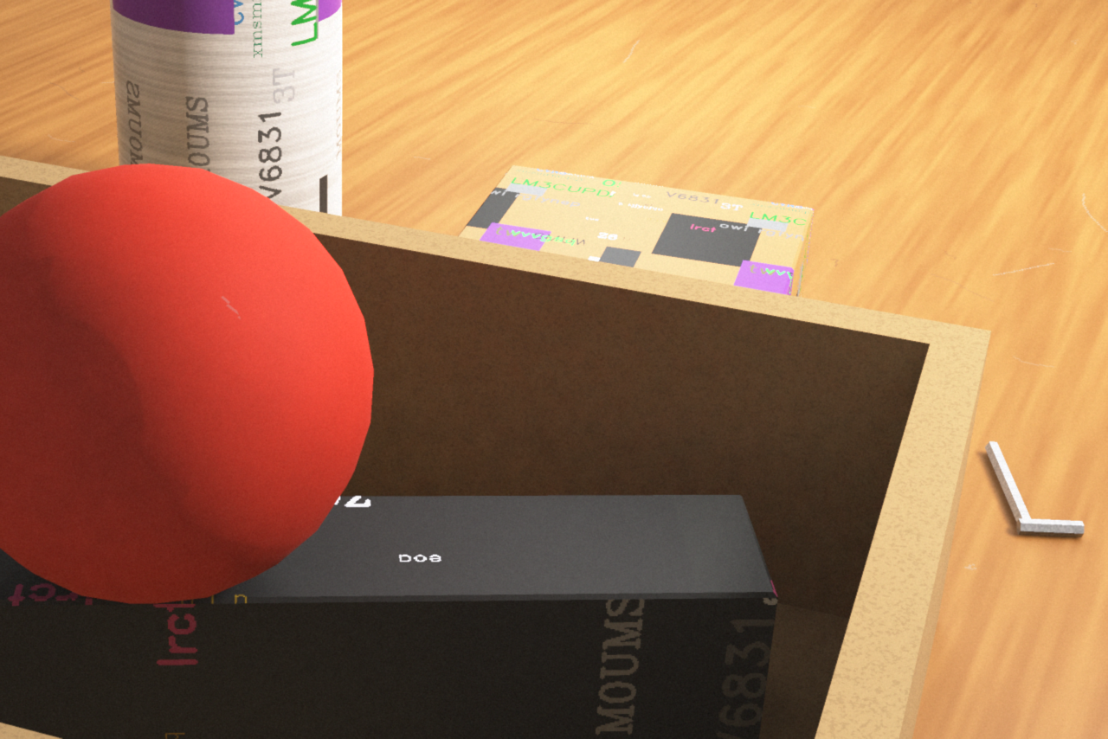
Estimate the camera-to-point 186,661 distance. approximately 34.1 centimetres
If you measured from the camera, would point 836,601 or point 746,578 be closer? point 746,578
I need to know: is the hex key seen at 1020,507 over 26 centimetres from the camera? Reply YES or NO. YES
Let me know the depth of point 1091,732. approximately 39.3 centimetres
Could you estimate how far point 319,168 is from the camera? approximately 57.1 centimetres
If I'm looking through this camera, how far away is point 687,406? approximately 40.9 centimetres
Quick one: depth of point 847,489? approximately 40.6 centimetres
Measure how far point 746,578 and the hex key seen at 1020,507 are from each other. approximately 14.2 centimetres
